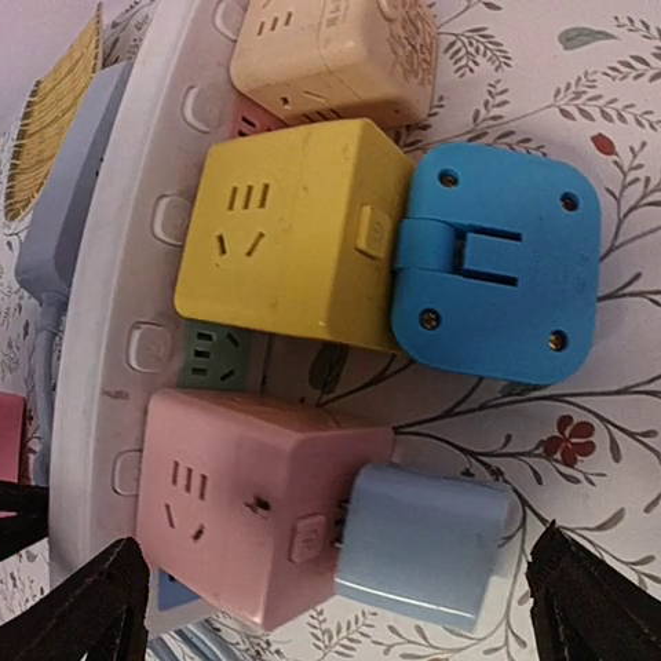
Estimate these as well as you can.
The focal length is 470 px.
If the camera were pointing due north, would the socket near (x=117, y=276) be west or east of the pale blue plug near (x=420, y=544)?
Answer:
west
Sweeping the pale blue plug near (x=420, y=544) farther from the socket near (x=117, y=276): fingers go on which side of the pale blue plug near (x=420, y=544), right or left, in the camera view?
Answer:
left
